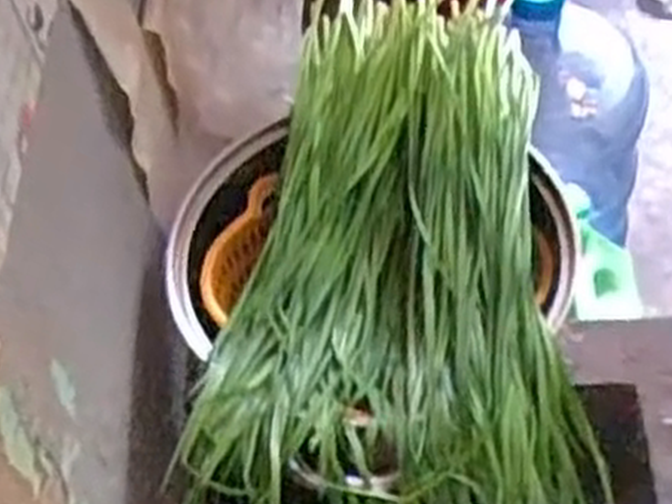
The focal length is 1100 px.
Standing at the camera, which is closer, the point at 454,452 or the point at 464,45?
the point at 454,452

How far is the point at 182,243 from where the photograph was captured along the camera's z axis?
853 millimetres

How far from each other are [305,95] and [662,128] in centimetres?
89.3

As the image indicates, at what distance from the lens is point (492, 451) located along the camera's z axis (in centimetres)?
70.6

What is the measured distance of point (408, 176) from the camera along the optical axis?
34.25 inches

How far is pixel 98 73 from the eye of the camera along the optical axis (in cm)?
74.0

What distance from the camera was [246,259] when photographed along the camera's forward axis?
878 mm

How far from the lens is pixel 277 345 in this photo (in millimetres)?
781

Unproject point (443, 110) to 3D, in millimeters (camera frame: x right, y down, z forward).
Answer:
(87, -114, 881)

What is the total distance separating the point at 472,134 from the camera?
0.87m

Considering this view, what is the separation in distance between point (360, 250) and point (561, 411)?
20.4 cm

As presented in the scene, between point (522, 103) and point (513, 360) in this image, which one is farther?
point (522, 103)

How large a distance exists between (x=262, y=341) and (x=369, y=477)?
0.13 meters

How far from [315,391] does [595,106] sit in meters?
0.62

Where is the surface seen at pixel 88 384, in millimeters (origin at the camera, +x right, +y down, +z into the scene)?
(-156, 83, 700)

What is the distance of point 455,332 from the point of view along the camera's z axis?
770 mm

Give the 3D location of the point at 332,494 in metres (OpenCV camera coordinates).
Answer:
(-0.002, 0.154, 0.700)

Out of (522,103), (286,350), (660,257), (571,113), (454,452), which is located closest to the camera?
(454,452)

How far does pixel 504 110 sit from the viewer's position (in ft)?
2.86

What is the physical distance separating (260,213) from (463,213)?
0.18 meters

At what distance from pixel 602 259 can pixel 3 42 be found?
79.0 centimetres

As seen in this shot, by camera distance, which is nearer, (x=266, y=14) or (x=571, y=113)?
(x=266, y=14)

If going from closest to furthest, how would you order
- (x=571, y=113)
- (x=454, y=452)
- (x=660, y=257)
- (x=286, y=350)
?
(x=454, y=452), (x=286, y=350), (x=571, y=113), (x=660, y=257)
